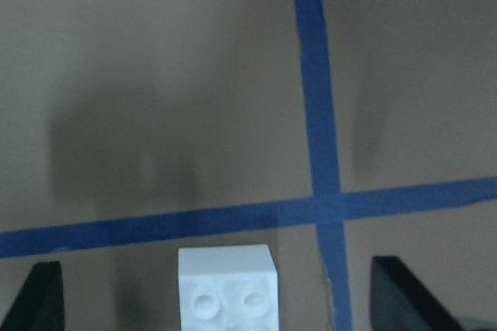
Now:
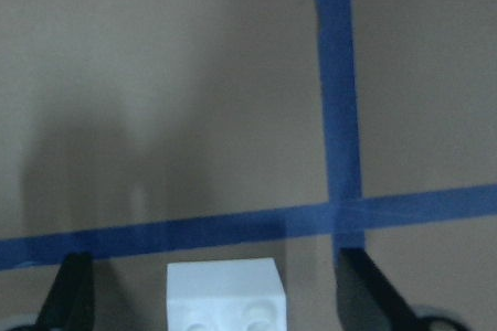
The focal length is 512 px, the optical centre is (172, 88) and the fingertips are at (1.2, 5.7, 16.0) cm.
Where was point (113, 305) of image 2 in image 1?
[133, 283]
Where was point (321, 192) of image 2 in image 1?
[307, 188]
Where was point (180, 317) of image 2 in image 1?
[190, 291]
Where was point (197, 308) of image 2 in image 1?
[203, 284]
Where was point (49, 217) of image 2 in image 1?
[78, 208]
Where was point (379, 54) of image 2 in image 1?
[351, 73]
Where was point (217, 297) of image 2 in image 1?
[220, 276]
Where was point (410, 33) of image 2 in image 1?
[375, 56]
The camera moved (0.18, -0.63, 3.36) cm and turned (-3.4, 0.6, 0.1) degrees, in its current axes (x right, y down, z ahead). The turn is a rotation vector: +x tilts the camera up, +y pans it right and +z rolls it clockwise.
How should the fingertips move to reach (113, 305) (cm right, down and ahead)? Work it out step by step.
Same point in image 1: (133, 283)
Lens distortion: small
Corrected for the turn = (133, 283) rotated by (3.4, -0.6, -0.1) degrees = (129, 249)
Shift in y = 249 - 305 = -56 px
Pixels from centre = 249 - 88 = 161 px
Depth = (focal length * move down - pixels from centre * move ahead) / shift = (512 * (-0.63) - 161 * 3.36) / (-56) = (-322.56 - 540.96) / (-56) = -863.52 / (-56) = 15.4 cm
Right of the camera = (x - centre x) * depth / focal length = (113 - 172) * 15.4 / 512 = -1.8 cm
Down from the camera = (y - centre y) * depth / focal length = (305 - 88) * 15.4 / 512 = 6.5 cm
Offset = (right, down, depth) - fingertips = (-1.8, 6.5, 15.4) - (1.2, 5.7, 16.0) = (-3.0, 0.8, -0.6) cm
Would closing now pinch that exact spot? maybe
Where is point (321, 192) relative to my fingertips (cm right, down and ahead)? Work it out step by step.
Same point in image 1: (307, 188)
Lens distortion: small
Corrected for the turn = (307, 188) rotated by (3.4, -0.6, -0.1) degrees = (300, 156)
Shift in y = 156 - 192 = -36 px
Pixels from centre = 156 - 88 = 68 px
Depth = (focal length * move down - pixels from centre * move ahead) / shift = (512 * (-0.63) - 68 * 3.36) / (-36) = (-322.56 - 228.48) / (-36) = -551.04 / (-36) = 15.3 cm
Right of the camera = (x - centre x) * depth / focal length = (321 - 172) * 15.3 / 512 = 4.5 cm
Down from the camera = (y - centre y) * depth / focal length = (192 - 88) * 15.3 / 512 = 3.1 cm
Offset = (right, down, depth) - fingertips = (4.5, 3.1, 15.3) - (1.2, 5.7, 16.0) = (3.3, -2.6, -0.7) cm
Would closing now pinch that exact spot? no
